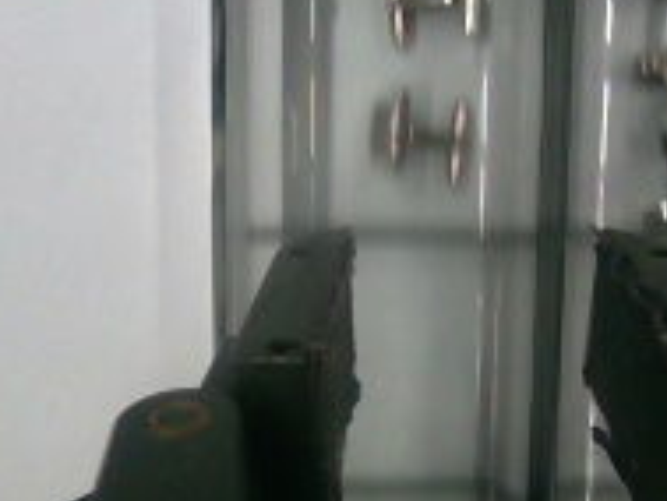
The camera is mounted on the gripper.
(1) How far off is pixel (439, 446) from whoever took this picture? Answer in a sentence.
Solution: I'd estimate 0.173 m.
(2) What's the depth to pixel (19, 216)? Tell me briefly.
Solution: Roughly 0.172 m.
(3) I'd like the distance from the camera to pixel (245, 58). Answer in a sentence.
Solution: It's roughly 0.165 m from the lens.
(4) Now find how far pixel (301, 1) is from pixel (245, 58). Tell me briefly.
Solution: About 0.017 m apart.
